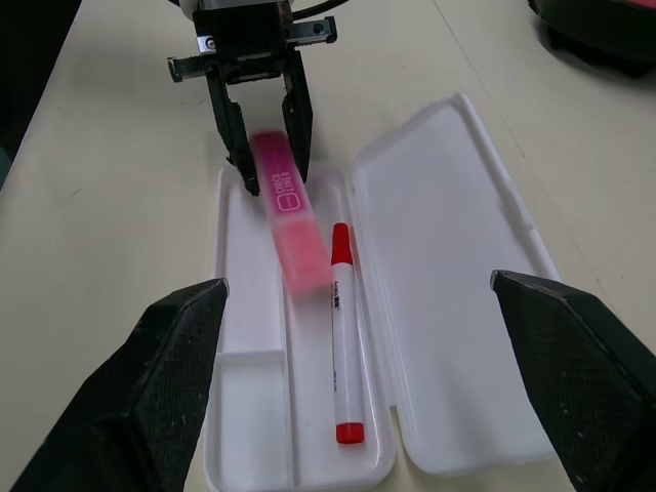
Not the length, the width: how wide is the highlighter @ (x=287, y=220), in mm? ~26 millimetres
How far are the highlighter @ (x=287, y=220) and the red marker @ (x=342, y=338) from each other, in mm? ~73 millimetres
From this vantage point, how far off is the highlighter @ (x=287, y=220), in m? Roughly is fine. ~0.23 metres
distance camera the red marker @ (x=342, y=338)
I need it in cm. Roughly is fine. ~22 centimetres
